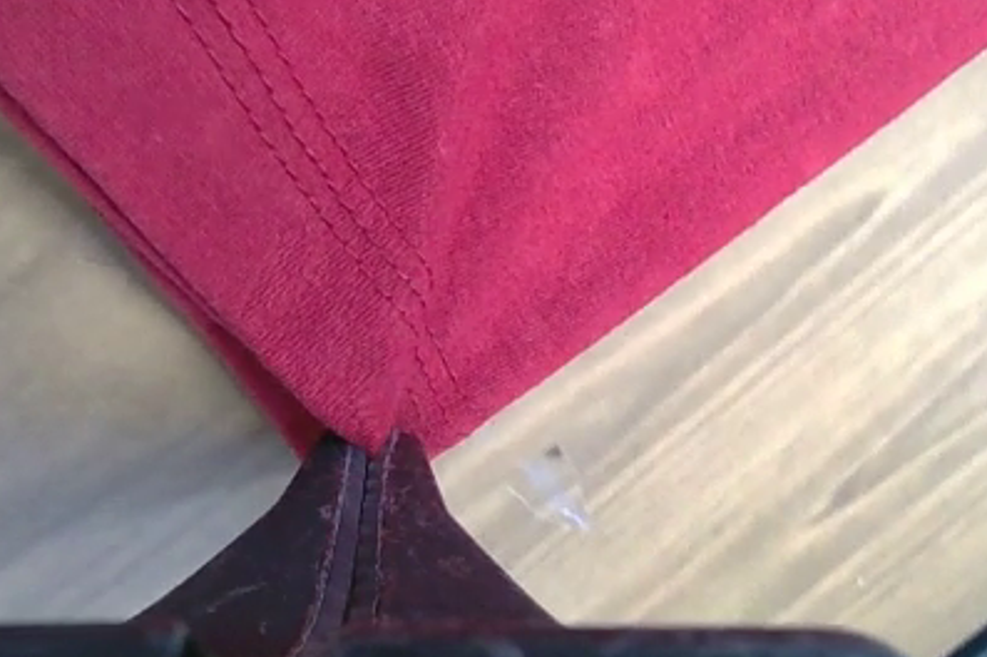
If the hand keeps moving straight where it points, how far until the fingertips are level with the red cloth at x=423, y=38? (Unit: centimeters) Approx. 2.4 cm
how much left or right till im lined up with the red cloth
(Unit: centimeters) Right: 0.7 cm
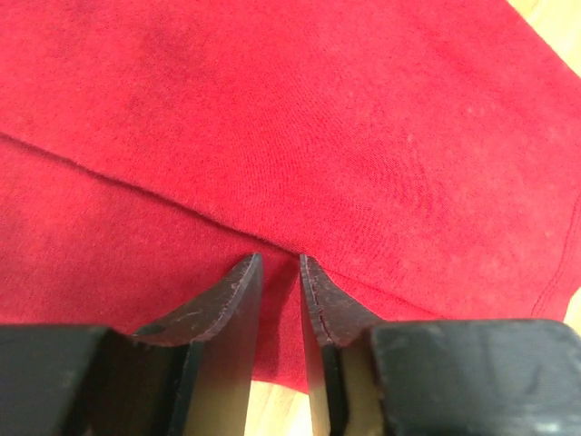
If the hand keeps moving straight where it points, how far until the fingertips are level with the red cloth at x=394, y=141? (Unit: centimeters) Approx. 4.6 cm
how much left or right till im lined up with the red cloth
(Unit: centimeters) Right: 5.1 cm
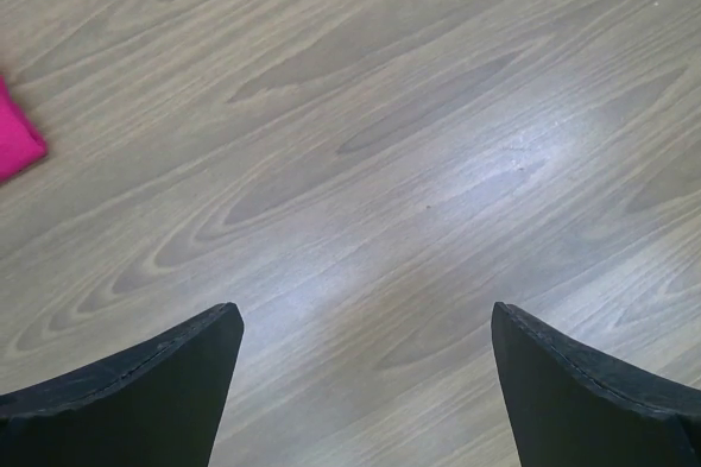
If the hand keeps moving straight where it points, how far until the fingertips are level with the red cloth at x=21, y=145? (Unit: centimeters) Approx. 17.7 cm
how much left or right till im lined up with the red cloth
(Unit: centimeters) Left: 23.8 cm
